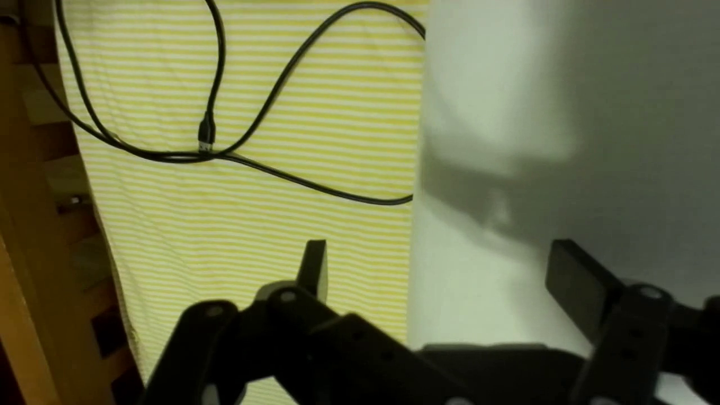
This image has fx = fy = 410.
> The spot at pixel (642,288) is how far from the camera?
4.6 inches
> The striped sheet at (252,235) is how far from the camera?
16.5 inches
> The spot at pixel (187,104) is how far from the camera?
15.3 inches
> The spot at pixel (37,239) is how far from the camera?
16.4 inches
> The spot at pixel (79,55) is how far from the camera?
16.0 inches
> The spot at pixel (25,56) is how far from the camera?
15.9 inches
